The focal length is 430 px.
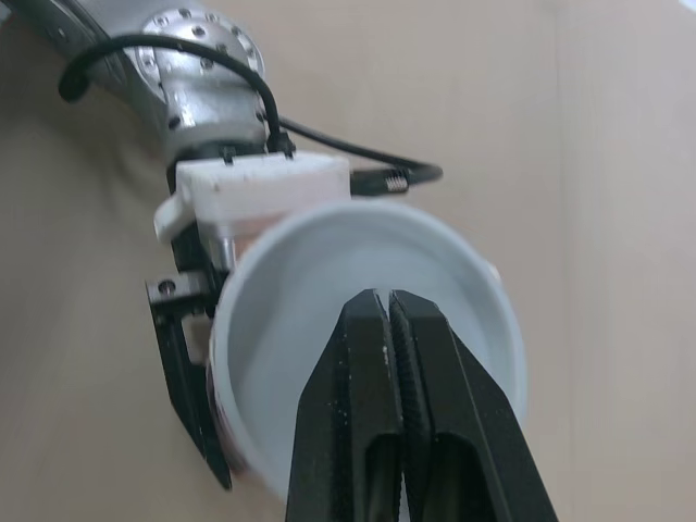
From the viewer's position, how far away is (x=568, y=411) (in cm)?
27.0

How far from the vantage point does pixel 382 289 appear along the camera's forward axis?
0.353 feet

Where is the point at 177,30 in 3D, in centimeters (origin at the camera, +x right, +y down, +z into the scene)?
(-7.5, -10.2, 18.2)

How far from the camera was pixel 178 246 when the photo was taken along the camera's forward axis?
18.1 centimetres

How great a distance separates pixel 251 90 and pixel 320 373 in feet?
0.550

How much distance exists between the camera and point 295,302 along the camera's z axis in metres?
0.106

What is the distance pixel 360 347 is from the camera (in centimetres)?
6.8

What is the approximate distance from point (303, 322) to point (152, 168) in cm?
16.6

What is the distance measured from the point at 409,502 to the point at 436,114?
286 mm

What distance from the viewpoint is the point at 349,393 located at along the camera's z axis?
0.203ft

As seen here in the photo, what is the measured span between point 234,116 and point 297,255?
10.9 cm

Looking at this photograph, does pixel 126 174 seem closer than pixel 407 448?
No

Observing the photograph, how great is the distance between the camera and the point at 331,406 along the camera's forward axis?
0.208 feet

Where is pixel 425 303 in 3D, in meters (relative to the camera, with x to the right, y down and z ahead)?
(0.014, 0.008, 0.082)

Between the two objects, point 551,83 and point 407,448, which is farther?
point 551,83

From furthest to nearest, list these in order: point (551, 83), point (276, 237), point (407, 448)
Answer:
point (551, 83) > point (276, 237) > point (407, 448)

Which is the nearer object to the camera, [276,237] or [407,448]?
[407,448]

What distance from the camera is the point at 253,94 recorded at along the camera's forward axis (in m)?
0.198

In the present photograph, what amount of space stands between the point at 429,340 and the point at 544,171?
0.303 m

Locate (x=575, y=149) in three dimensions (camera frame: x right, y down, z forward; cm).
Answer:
(18.7, -9.6, 34.9)

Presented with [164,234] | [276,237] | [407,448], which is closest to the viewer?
[407,448]

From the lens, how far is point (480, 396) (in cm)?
6.5
